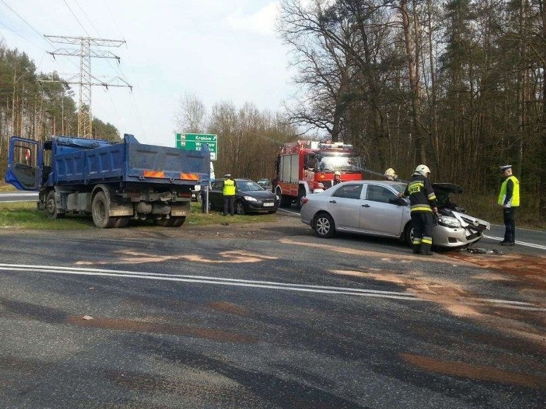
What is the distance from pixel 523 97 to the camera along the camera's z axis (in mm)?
20797

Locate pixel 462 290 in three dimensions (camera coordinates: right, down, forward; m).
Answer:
(2.57, 1.17, 6.66)

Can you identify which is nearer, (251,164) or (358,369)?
(358,369)

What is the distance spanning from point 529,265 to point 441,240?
160cm

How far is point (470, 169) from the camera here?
25.5 m

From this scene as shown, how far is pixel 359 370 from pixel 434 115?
23.0m

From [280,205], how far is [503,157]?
10107mm

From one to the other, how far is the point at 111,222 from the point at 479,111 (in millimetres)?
17337

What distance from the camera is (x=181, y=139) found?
19797 mm

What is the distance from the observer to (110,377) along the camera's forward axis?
3.65 m

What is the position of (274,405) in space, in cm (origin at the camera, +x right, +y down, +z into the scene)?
(1, 133, 324)

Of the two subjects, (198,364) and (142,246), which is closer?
(198,364)

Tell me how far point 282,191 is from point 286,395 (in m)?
20.0

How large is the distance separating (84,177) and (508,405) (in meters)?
13.1

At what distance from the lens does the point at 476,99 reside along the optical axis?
74.9 feet

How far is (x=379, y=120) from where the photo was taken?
29.3 metres

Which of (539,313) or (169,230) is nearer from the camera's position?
(539,313)

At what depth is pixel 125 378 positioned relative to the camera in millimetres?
3638

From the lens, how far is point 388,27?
26.3 meters

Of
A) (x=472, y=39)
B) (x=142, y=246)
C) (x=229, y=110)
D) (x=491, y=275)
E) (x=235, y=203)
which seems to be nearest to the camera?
(x=491, y=275)

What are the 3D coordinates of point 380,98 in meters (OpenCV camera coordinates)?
(5.73, -5.65, 26.28)

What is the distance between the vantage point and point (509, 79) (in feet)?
60.6

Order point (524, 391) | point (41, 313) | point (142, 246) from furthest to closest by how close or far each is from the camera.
point (142, 246), point (41, 313), point (524, 391)
